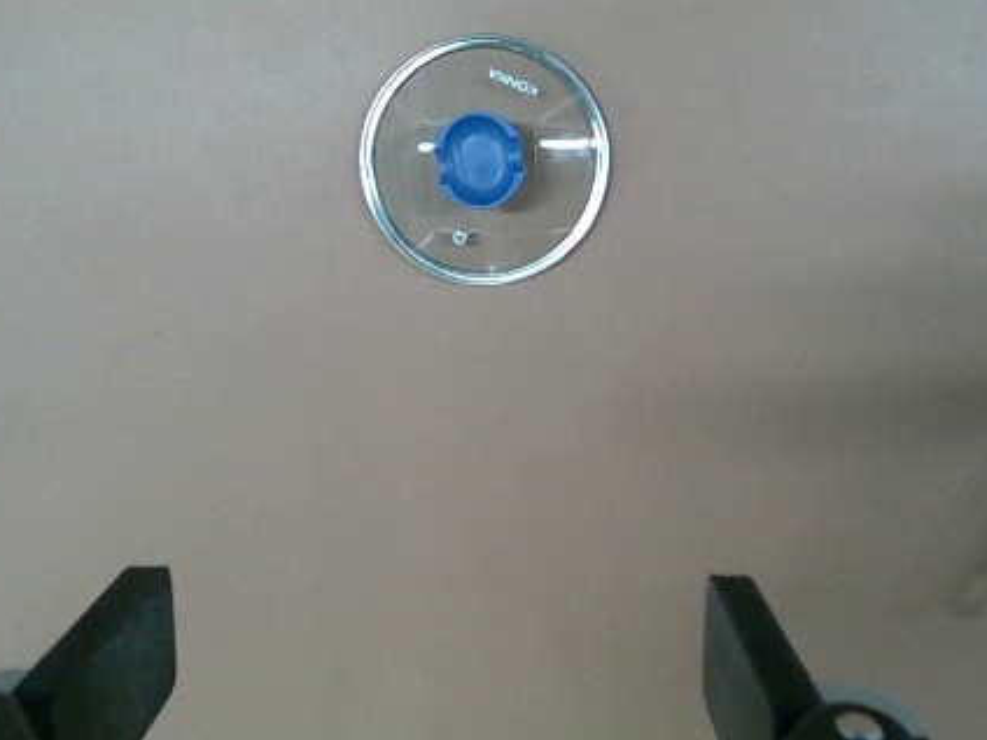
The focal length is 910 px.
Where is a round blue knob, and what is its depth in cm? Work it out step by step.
Pixel: (481, 164)
Edge pixels: (481, 113), (481, 206)
Size in pixels = 206 - 113 = 93 px
Actual size: about 5.9 cm
Depth = focal length * actual size / size in pixels = 910 * 5.9 / 93 = 57.7 cm
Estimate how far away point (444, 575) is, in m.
0.681
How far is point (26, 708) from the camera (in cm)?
11.2
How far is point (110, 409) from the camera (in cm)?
67.9
